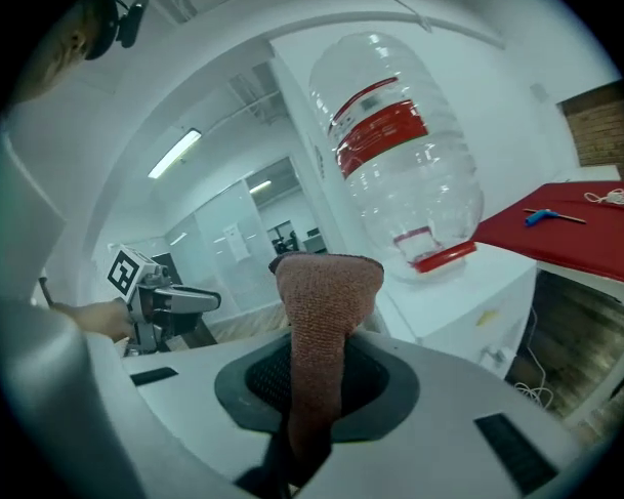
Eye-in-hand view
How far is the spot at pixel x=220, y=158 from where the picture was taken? Roughly 236 cm.
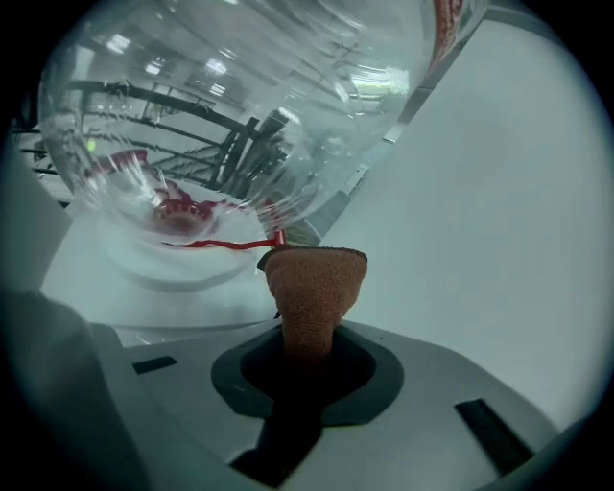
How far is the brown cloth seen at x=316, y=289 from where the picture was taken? Roughly 8 cm.
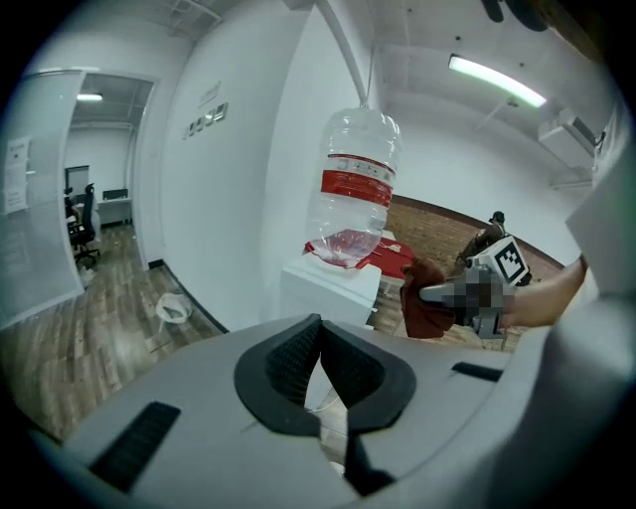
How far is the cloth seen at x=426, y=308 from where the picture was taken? Roughly 21 cm.
